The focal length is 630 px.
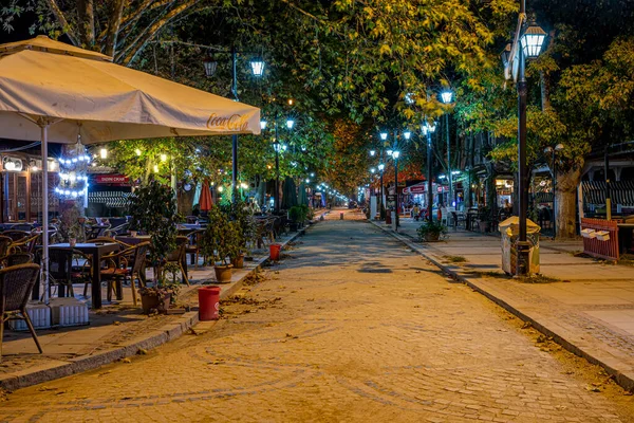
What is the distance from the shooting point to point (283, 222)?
3284 centimetres

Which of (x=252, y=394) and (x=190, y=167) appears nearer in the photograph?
(x=252, y=394)

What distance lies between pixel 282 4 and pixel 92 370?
14.1m

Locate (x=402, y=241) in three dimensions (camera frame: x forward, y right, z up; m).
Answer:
(28.11, 3.81, -1.35)

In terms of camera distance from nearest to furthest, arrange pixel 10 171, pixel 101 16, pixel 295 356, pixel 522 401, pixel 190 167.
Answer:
pixel 522 401 → pixel 295 356 → pixel 101 16 → pixel 10 171 → pixel 190 167

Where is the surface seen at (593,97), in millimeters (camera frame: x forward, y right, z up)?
(20422, 8984, 3693)

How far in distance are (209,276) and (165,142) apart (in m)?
8.87

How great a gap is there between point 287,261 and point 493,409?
46.8ft

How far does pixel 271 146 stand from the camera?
100ft

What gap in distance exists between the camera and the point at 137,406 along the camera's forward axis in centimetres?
530

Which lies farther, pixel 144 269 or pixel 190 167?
pixel 190 167

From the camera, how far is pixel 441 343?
775 cm

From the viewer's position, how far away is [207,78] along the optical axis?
859 inches

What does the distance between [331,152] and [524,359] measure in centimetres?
2108

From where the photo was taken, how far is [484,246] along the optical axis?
2286cm

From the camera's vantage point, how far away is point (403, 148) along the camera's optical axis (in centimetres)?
5338

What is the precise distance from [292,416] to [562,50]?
68.4 ft

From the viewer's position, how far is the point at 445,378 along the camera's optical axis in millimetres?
6168

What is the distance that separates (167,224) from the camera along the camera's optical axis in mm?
9438

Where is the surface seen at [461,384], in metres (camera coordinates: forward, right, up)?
(5.95, 1.37, -1.64)

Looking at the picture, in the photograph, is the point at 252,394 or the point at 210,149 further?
the point at 210,149

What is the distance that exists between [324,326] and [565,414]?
4.23 meters

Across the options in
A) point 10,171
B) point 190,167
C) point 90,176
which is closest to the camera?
point 10,171
